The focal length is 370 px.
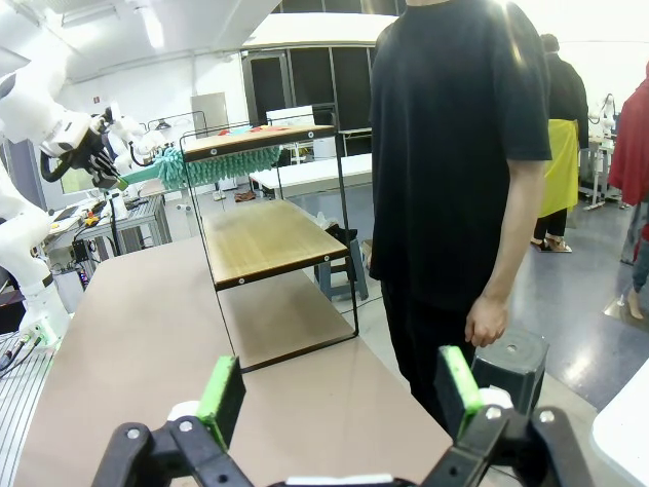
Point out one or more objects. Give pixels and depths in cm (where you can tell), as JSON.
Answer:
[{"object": "duster", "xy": [218, 163]}, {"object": "shelf", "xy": [266, 241], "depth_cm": 61.8}]

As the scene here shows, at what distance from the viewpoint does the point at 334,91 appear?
705.8cm

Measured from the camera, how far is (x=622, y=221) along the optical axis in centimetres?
281.4

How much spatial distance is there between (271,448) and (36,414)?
43.3cm

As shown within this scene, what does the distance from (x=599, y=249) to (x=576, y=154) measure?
0.853 m

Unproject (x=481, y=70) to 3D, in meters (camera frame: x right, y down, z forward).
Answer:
(0.243, -0.271, 0.496)

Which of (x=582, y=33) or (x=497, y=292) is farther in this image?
(x=582, y=33)

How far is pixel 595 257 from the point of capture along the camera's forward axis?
227.2 cm

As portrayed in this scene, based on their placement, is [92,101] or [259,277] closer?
[259,277]

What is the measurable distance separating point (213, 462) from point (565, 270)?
270.4 centimetres

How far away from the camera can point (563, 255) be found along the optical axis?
2400 mm

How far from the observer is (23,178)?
14.718 ft

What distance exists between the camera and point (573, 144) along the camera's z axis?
2060 mm

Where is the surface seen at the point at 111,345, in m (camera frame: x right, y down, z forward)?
(-0.431, 0.203, 0.640)

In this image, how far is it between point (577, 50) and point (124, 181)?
5353mm

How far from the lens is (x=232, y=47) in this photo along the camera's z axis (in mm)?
5692

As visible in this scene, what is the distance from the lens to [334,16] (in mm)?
5979

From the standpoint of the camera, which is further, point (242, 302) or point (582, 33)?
point (582, 33)
